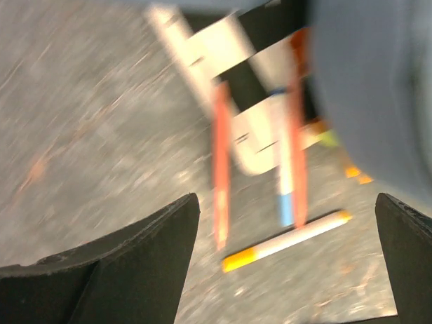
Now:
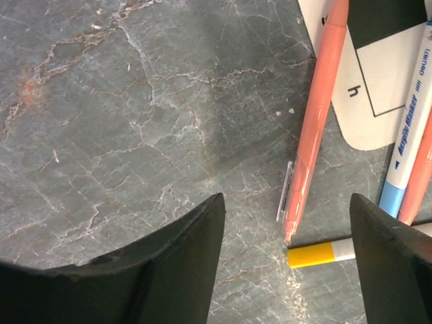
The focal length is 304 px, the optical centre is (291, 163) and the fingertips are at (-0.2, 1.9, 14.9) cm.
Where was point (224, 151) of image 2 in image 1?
[166, 190]
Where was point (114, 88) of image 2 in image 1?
[92, 159]
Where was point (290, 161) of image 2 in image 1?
[211, 189]
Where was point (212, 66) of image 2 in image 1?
[153, 137]
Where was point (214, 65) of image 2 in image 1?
[155, 136]
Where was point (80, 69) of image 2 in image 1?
[71, 150]
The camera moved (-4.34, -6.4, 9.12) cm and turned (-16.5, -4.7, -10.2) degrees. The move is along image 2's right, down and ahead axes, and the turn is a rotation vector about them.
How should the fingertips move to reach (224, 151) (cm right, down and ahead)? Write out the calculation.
In image 1: (166, 190)
Lens distortion: small
Without the rotation = (166, 190) rotated by (16.5, 4.7, 10.2) degrees = (197, 82)
Shift in y = 82 - 151 = -69 px
Pixels from centre = 82 - 163 = -81 px
Depth = (focal length × move down - pixels from centre × move ahead) / shift = (304 × (-6.4) - (-81) × 9.12) / (-69) = (-1945.6 - (-738.72)) / (-69) = -1206.88 / (-69) = 17.5 cm
Right of the camera = (x - centre x) × depth / focal length = (224 - 291) × 17.5 / 304 = -3.9 cm
Down from the camera = (y - centre y) × depth / focal length = (151 - 163) × 17.5 / 304 = -0.7 cm
Offset = (right, down, depth) - fingertips = (-3.9, -0.7, 17.5) - (-0.2, 1.9, 14.9) = (-3.7, -2.6, 2.6) cm
Between the fingers? no
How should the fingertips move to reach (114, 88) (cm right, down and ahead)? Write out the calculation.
In image 1: (92, 159)
Lens distortion: small
Without the rotation = (92, 159) rotated by (16.5, 4.7, 10.2) degrees = (127, 37)
Shift in y = 37 - 88 = -51 px
Pixels from centre = 37 - 163 = -126 px
Depth = (focal length × move down - pixels from centre × move ahead) / shift = (304 × (-6.4) - (-126) × 9.12) / (-51) = (-1945.6 - (-1149.12)) / (-51) = -796.48 / (-51) = 15.6 cm
Right of the camera = (x - centre x) × depth / focal length = (114 - 291) × 15.6 / 304 = -9.1 cm
Down from the camera = (y - centre y) × depth / focal length = (88 - 163) × 15.6 / 304 = -3.8 cm
Offset = (right, down, depth) - fingertips = (-9.1, -3.8, 15.6) - (-0.2, 1.9, 14.9) = (-8.9, -5.7, 0.7) cm
Between the fingers? no
